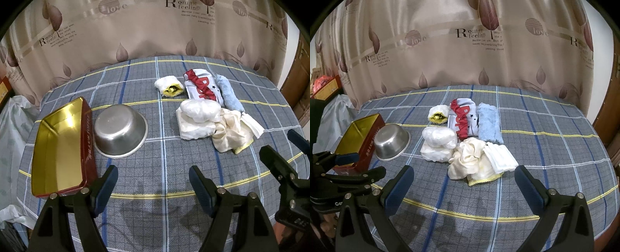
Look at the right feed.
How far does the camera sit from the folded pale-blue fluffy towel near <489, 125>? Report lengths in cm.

25.9 cm

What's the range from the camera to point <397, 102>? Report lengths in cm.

49.3 cm

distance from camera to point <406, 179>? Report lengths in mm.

85 mm

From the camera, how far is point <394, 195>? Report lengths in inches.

2.6 in

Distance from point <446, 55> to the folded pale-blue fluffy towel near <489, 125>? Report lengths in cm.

37.0 cm

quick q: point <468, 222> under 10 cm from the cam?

Nope

